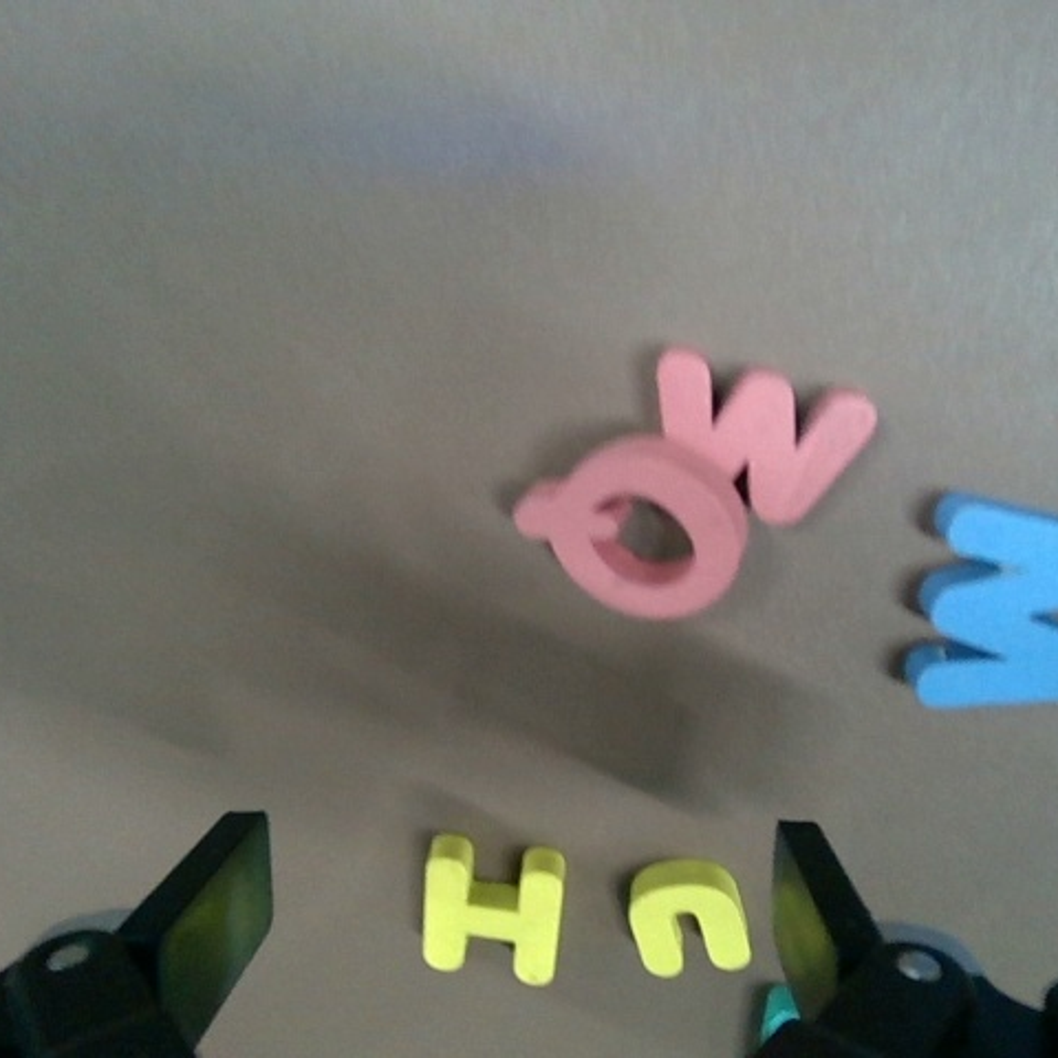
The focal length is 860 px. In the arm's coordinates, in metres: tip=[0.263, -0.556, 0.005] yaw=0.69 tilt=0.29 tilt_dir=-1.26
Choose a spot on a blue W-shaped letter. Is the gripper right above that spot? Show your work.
Blue W-shaped letter: pixel (1039, 563)
Spot straight below the gripper: (537, 805)
Offset right in the image ~ 0.087 m
Offset up in the image ~ 0.060 m
Image right, in the arm's axes = (cos(yaw), sin(yaw)) = (cos(0.69), sin(0.69)) = (0.771, 0.637)
Image up, in the arm's axes = (-sin(yaw), cos(yaw)) = (-0.637, 0.771)
Move = offset right * image right + offset up * image up = 0.087 * (0.771, 0.637) + 0.060 * (-0.637, 0.771) = (0.029, 0.102) m
Target = tip + move = (0.263, -0.556) + (0.029, 0.102) = (0.292, -0.454) m
Distance to move = sqrt(0.029**2 + 0.102**2) = 0.106 m
Lined up (within 0.02 m)? 0.106 >= 0.02, so no
